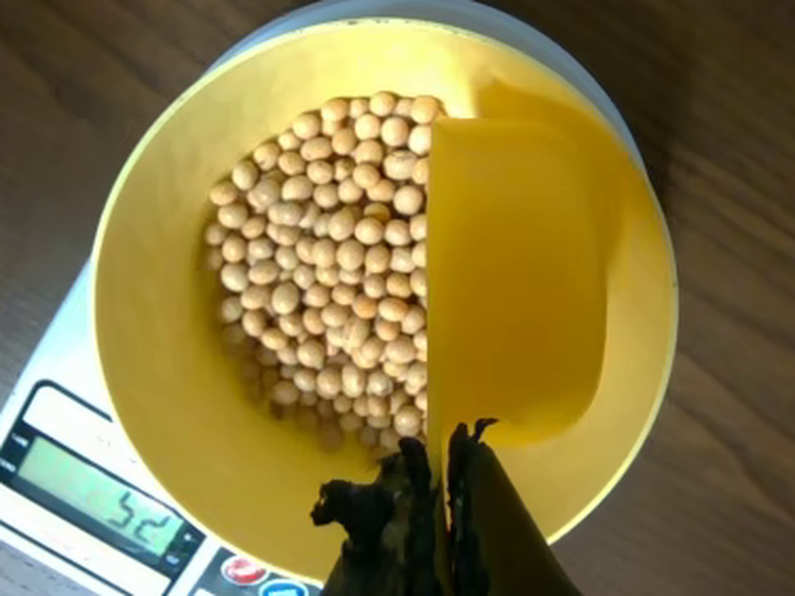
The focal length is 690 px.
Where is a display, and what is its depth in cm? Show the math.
Pixel: (94, 493)
Opposite edges: (28, 454), (170, 538)
Size in pixels = sqrt((170 - 28)**2 + (538 - 454)**2) = 165 px
True size ~ 5.1 cm
Depth = focal length * true size / size in pixels = 690 * 5.1 / 165 = 21.3 cm
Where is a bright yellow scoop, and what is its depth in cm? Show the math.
Pixel: (516, 239)
Opposite edges: (518, 121), (518, 442)
Size in pixels = 442 - 121 = 321 px
True size ~ 5.8 cm
Depth = focal length * true size / size in pixels = 690 * 5.8 / 321 = 12.5 cm
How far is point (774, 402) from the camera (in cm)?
23.2
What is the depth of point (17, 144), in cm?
21.3
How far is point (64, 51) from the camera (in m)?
0.209
